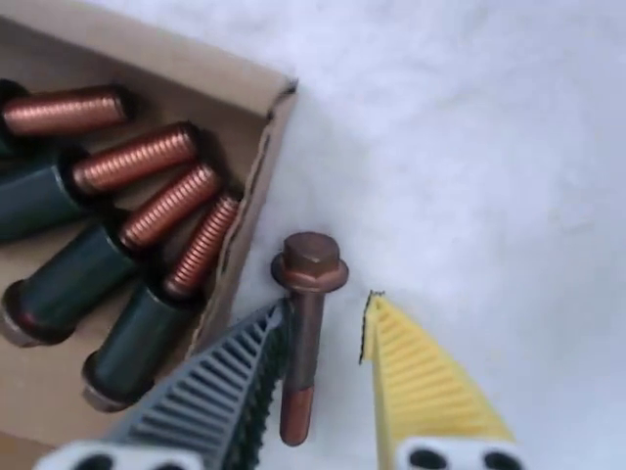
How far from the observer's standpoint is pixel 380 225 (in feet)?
0.452

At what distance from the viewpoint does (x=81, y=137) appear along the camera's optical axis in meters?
0.138

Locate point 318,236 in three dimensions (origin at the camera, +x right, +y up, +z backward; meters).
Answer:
(0.001, 0.000, -0.133)

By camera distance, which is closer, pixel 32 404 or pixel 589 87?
pixel 589 87

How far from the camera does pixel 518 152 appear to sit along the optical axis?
12.7cm

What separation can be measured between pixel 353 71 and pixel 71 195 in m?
0.089

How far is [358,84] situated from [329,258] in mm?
49

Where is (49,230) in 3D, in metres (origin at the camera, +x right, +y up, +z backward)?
(-0.088, 0.002, -0.148)

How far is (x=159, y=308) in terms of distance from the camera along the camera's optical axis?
0.451ft

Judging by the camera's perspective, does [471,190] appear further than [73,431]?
No

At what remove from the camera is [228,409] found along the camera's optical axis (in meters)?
0.086

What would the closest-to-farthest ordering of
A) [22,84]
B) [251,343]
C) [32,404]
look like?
[251,343] → [22,84] → [32,404]

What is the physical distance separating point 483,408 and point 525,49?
0.091 meters

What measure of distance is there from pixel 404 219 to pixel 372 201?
0.038ft

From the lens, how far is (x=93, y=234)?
0.438 ft

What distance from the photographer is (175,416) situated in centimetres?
8.3

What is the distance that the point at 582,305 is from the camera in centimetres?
14.2

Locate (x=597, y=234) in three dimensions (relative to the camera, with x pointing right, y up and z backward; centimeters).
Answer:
(8.5, 0.1, -13.3)

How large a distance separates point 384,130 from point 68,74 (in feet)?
0.311

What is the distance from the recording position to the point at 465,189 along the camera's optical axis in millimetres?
132

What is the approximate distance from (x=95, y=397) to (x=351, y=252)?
0.098 meters

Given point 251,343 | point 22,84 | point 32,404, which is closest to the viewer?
point 251,343

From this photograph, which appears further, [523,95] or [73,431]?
[73,431]
